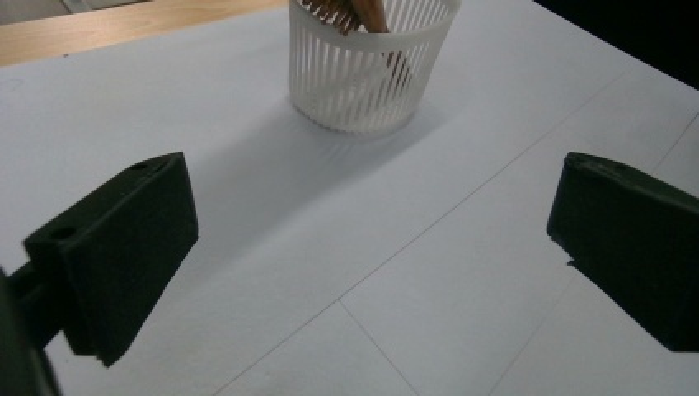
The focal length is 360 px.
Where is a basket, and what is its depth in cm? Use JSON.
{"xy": [363, 78], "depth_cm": 24.9}
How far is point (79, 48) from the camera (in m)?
0.335
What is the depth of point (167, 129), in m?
0.268
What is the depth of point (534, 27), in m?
0.493
